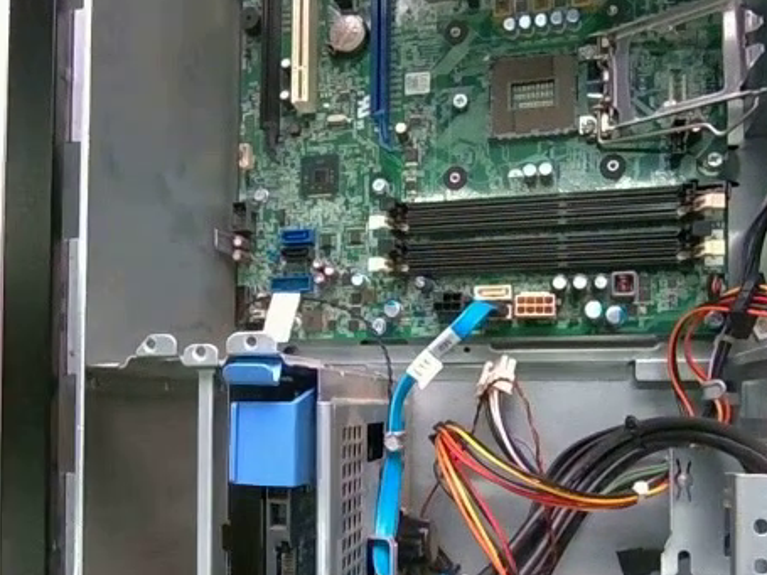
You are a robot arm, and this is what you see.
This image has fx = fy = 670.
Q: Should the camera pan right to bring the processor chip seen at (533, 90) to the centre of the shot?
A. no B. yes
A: B
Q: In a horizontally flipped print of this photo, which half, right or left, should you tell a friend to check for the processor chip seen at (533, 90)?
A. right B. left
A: B
